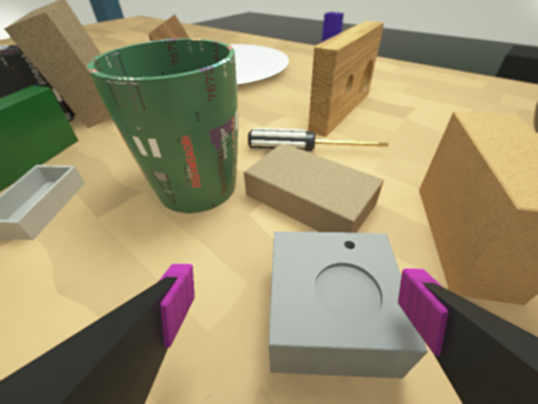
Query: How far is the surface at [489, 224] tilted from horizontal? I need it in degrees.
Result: 90
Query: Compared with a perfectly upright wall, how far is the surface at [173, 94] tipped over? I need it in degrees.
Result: 1
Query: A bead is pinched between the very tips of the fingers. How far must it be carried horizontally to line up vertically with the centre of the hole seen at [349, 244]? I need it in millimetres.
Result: 47
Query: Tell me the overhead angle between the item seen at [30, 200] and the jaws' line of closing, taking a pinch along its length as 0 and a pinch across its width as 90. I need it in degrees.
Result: 88
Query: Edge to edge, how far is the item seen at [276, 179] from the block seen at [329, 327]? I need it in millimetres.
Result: 17
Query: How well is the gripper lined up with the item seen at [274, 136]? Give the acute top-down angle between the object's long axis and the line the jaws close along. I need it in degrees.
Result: 5
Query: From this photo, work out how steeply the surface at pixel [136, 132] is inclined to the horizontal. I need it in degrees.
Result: 86
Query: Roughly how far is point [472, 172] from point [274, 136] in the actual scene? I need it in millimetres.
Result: 167
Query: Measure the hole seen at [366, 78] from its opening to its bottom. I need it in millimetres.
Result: 7
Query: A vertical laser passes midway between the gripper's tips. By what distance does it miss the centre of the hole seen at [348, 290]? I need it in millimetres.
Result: 27
